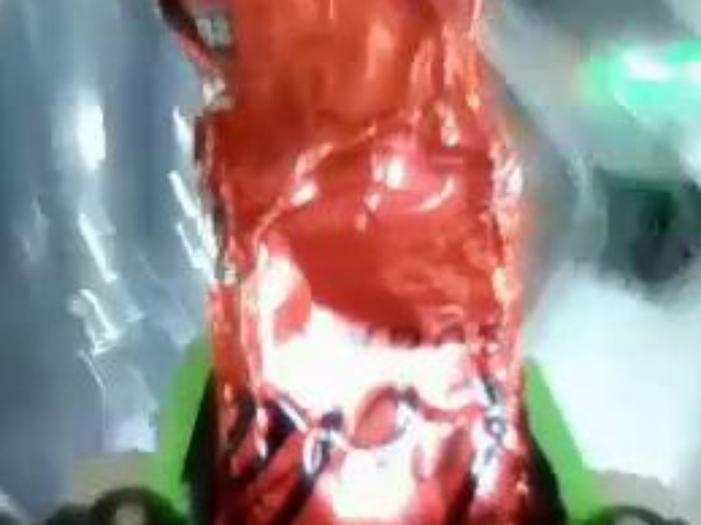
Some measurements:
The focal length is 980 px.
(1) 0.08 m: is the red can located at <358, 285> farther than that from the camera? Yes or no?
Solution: Yes.
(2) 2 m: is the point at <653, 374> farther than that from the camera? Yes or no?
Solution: No.
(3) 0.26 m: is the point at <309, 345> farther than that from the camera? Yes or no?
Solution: No.
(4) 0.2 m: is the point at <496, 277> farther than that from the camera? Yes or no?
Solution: No.
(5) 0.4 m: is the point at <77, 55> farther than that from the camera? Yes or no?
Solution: No.
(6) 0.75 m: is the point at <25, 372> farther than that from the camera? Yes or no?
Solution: No.
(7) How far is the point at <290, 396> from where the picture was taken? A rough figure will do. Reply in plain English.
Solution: 0.12 m or so.
